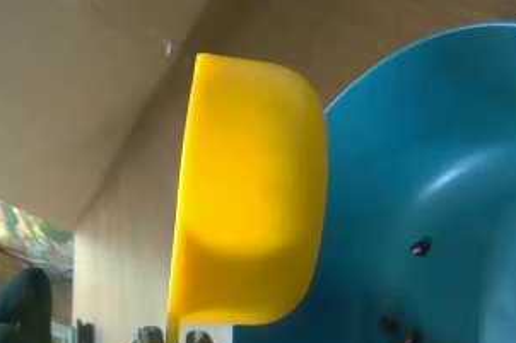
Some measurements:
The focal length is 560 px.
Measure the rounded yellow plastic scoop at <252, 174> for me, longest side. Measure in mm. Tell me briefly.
Around 53 mm long.
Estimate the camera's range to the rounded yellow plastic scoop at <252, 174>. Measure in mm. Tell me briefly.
Roughly 103 mm.
